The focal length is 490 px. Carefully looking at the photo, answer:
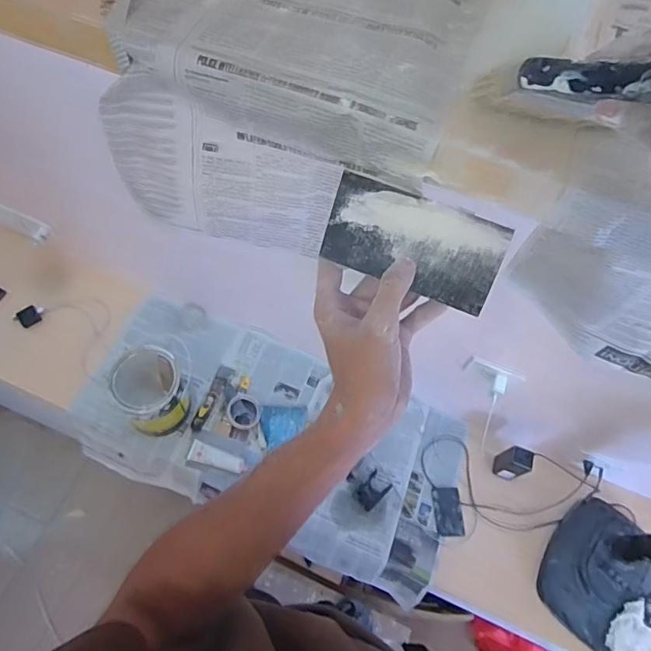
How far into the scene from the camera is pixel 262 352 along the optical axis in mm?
1440

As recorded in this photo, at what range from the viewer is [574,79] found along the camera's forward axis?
24.3 cm

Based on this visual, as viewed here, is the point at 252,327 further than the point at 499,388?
Yes

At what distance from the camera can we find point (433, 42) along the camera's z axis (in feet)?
1.25

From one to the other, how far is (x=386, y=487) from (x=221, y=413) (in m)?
0.47

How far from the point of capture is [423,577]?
122.7 cm

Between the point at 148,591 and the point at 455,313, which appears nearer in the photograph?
the point at 148,591

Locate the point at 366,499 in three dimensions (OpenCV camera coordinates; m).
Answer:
(0.103, 0.435, 1.261)

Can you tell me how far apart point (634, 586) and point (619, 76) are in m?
1.33

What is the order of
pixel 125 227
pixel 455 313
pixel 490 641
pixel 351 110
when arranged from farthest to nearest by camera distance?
pixel 490 641 > pixel 125 227 > pixel 455 313 > pixel 351 110

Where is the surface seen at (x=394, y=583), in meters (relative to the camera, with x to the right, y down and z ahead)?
(0.172, 0.641, 1.266)

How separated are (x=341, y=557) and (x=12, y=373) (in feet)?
3.66

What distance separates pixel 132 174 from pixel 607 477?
1329mm

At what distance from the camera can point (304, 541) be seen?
1244 millimetres

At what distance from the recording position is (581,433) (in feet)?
4.07

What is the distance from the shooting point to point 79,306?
150.7 cm

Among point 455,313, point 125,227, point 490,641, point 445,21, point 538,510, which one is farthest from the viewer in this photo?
point 490,641

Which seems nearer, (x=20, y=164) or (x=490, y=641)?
(x=20, y=164)

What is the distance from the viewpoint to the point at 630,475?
48.66 inches

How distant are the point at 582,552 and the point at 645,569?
157 mm

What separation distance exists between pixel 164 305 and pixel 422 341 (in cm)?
77.5

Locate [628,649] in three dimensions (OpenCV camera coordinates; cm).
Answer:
(67.7, 72.1, 115.5)

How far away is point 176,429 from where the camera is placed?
1.31 metres
